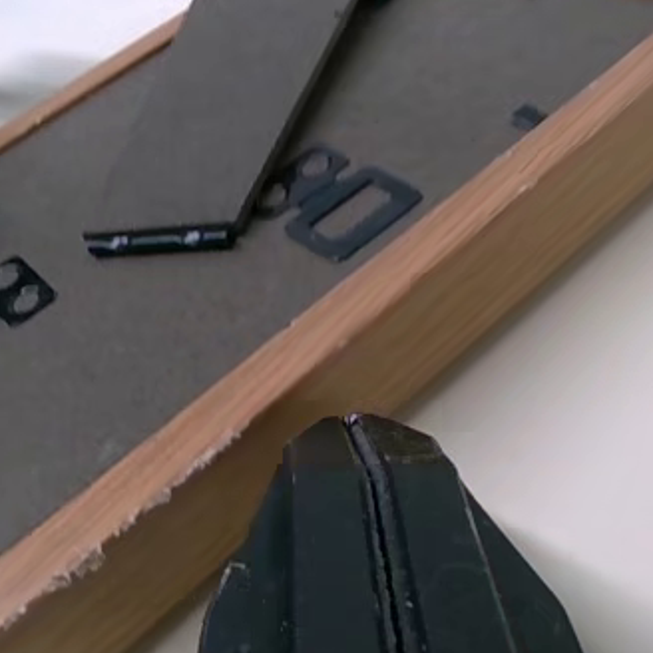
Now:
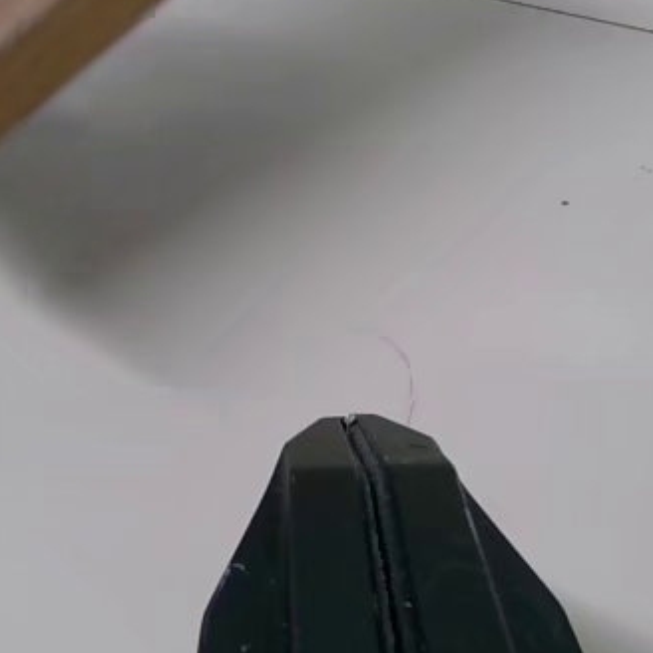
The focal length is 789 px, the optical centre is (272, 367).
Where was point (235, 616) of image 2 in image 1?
on the gripper
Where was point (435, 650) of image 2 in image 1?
on the gripper
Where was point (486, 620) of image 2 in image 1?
on the gripper
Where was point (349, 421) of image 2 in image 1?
on the gripper
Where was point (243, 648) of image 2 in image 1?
on the gripper
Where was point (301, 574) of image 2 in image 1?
on the gripper
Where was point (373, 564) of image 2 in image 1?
on the gripper
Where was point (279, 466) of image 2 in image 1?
on the gripper
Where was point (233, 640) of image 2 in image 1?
on the gripper
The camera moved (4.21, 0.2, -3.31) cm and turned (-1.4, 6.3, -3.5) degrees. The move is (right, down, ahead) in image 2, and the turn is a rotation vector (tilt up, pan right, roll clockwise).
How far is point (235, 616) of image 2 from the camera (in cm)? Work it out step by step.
Match in image 1: it moves with the camera, so can't triangulate
Depth ~ 6.6 cm
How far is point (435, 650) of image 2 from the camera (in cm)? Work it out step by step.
Match in image 1: it moves with the camera, so can't triangulate
Depth ~ 5.9 cm
